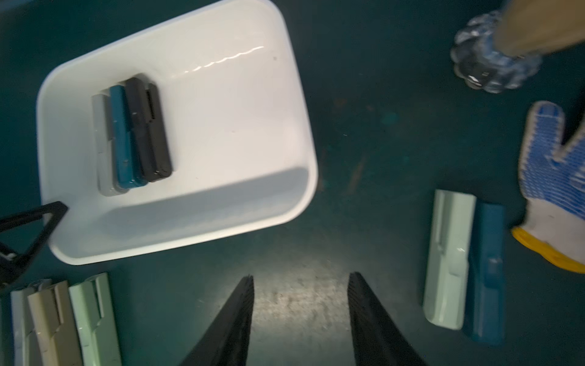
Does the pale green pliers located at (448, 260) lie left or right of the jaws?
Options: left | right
right
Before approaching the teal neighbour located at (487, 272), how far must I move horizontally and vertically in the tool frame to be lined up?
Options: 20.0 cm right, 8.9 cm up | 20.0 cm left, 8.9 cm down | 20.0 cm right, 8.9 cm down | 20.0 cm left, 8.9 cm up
20.0 cm right, 8.9 cm down
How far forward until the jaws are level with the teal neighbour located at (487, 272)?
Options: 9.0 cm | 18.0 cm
9.0 cm
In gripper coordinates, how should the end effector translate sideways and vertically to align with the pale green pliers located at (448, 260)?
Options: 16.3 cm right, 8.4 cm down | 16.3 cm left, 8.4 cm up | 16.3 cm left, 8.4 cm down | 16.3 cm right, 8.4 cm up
16.3 cm right, 8.4 cm down
